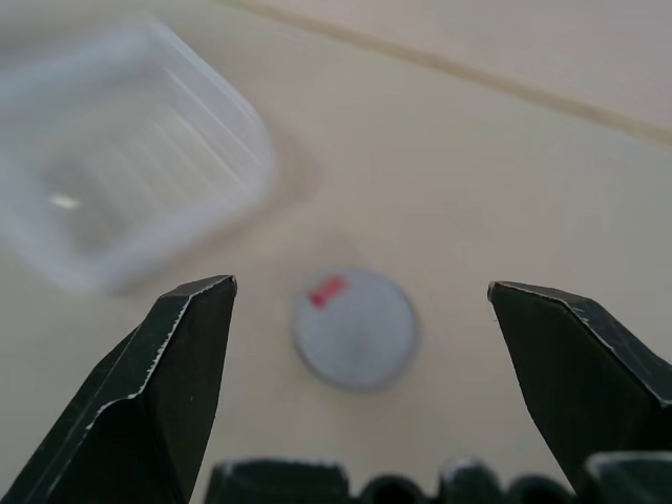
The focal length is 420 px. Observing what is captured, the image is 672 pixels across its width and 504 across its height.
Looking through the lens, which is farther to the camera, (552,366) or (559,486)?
(552,366)

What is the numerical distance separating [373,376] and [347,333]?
0.073 feet

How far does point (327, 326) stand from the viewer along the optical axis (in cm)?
18.4

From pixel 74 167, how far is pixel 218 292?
0.601 feet

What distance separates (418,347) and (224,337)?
10.4cm

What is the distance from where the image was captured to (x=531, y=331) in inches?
3.30

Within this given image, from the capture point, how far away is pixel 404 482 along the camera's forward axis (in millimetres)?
55

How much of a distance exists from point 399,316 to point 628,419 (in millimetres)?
126

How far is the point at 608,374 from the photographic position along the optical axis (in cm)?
6.4

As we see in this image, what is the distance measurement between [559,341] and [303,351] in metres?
0.117

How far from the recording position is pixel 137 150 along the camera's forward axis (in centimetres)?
22.9

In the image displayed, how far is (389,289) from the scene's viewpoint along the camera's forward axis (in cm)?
19.3

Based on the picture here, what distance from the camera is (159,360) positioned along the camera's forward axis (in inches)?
2.40

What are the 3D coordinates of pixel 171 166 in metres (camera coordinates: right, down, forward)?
(-0.086, -0.047, 0.226)

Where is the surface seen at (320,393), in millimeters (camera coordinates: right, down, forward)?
(-4, 56, 165)

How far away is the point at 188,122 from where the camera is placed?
24.0 centimetres

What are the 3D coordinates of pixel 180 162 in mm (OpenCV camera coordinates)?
(-82, -49, 227)

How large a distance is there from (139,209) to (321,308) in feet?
0.347

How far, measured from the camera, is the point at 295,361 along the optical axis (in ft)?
0.565
